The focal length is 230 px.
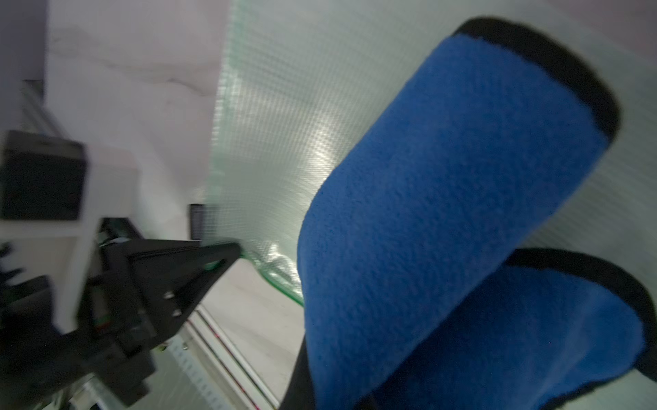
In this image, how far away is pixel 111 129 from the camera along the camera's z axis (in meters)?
0.279

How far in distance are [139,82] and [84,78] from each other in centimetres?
10.9

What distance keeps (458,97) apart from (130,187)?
6.47 inches

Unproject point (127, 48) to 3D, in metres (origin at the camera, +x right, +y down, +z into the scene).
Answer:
(-0.203, -0.149, 0.236)

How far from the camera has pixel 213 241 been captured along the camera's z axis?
20.4 cm

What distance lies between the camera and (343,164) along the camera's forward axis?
98 mm

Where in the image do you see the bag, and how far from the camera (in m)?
(285, 124), 0.166 m

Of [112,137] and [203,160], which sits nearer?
[203,160]

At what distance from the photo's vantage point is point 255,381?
10.93 inches

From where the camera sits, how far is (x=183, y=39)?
20.3cm

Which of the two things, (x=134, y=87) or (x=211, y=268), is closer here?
(x=211, y=268)

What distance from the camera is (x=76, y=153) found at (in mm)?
114

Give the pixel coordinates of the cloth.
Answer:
(444,213)

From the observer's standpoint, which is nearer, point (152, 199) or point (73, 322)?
point (73, 322)

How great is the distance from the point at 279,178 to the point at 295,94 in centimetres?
5.9

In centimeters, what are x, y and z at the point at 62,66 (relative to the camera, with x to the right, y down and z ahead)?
(-33.3, -16.3, 29.2)

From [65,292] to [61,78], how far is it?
335 millimetres

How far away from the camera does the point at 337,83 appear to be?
0.142 metres

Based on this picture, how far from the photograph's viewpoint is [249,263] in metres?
0.233
